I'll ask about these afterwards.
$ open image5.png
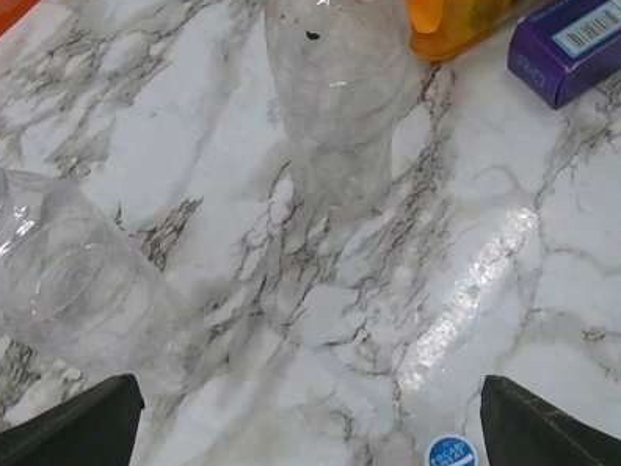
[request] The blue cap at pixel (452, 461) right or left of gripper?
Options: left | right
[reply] right
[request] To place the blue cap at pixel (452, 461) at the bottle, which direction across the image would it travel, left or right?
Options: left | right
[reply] left
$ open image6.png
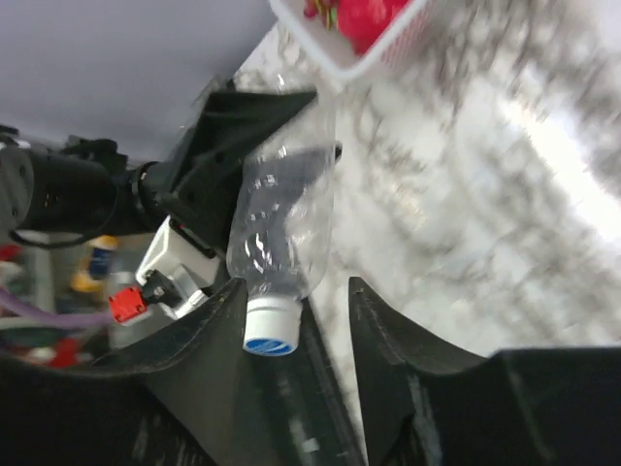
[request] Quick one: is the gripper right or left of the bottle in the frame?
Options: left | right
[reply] right
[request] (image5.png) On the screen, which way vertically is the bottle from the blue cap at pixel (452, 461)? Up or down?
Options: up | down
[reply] up
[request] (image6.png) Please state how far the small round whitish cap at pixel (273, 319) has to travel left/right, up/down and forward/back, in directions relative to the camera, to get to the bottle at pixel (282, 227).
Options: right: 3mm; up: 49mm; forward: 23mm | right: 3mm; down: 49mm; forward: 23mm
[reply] right: 3mm; up: 49mm; forward: 23mm
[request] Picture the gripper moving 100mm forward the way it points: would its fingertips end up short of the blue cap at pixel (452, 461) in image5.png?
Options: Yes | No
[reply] No
